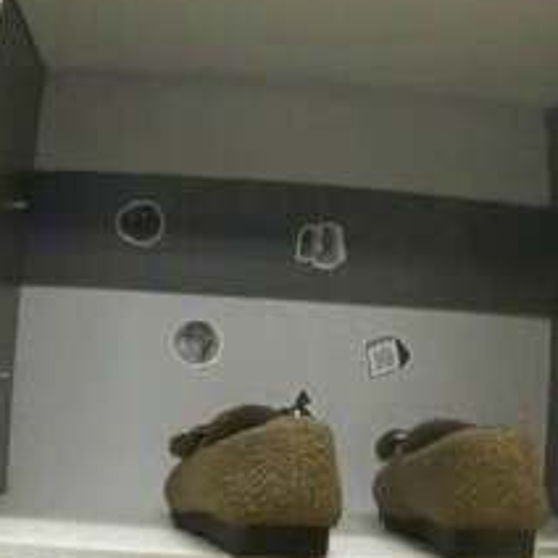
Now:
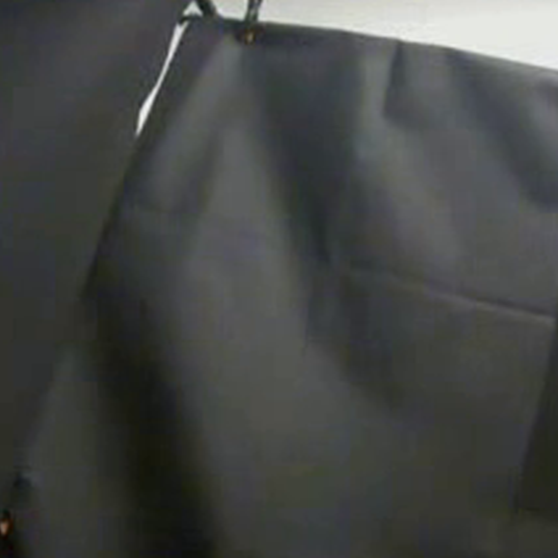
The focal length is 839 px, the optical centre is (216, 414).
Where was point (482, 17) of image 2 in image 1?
out of view
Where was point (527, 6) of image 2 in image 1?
out of view
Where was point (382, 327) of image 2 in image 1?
out of view
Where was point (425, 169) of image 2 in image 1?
out of view
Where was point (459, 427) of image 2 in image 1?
hidden
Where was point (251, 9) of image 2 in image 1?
out of view
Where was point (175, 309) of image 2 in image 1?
out of view
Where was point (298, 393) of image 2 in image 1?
out of view
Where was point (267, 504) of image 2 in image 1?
out of view
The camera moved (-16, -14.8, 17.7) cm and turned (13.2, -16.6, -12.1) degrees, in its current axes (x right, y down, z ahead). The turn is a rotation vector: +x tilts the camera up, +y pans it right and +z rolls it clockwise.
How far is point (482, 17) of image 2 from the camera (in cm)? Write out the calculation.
Match in image 1: out of view, so can't triangulate
Depth by eye ≈ 153.8 cm
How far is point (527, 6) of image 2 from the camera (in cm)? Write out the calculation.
Match in image 1: out of view, so can't triangulate
Depth by eye ≈ 151.7 cm
